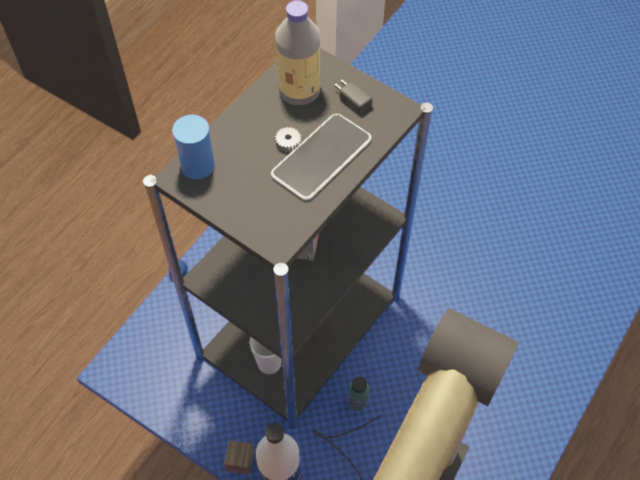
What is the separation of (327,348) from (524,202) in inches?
23.71

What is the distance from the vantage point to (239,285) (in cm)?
151.9

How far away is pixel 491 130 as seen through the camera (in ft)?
6.959

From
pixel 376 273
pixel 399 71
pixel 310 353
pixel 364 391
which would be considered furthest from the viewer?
pixel 399 71

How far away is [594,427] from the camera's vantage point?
93.68 inches

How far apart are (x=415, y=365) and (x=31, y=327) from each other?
129.4 centimetres

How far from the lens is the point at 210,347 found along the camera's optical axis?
179.3cm

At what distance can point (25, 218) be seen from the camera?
2739mm

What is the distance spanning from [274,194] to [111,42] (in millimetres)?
1498

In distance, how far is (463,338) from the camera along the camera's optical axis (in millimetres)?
1004

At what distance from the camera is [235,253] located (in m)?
1.554

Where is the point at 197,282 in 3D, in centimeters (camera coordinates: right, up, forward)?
(-21.8, -7.6, 152.3)

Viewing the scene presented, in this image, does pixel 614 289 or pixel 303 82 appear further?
pixel 614 289

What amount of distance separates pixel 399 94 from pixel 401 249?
421mm

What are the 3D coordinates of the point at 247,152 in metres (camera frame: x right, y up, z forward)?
(-0.109, 0.132, 1.287)

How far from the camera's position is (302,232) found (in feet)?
3.979

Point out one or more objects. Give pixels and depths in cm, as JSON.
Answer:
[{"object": "bottle", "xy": [298, 56], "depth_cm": 124.4}, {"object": "cylinder", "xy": [194, 146], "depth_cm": 119.6}]

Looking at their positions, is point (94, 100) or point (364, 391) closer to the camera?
point (364, 391)
